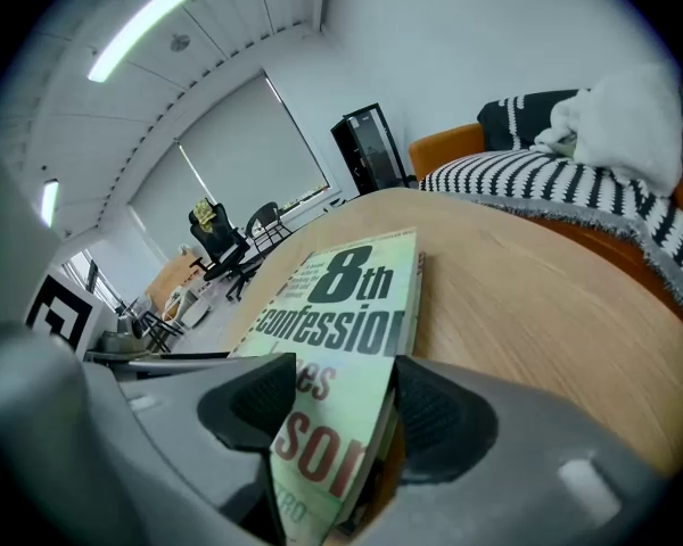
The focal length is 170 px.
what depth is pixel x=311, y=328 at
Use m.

around 0.121 metres

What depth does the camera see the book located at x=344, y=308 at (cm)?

around 11.9 centimetres

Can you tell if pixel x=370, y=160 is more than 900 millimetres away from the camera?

yes

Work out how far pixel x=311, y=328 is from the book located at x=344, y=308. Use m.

around 0.028 metres

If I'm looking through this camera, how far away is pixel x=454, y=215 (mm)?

around 222 millimetres

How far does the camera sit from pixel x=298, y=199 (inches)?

around 99.7 inches

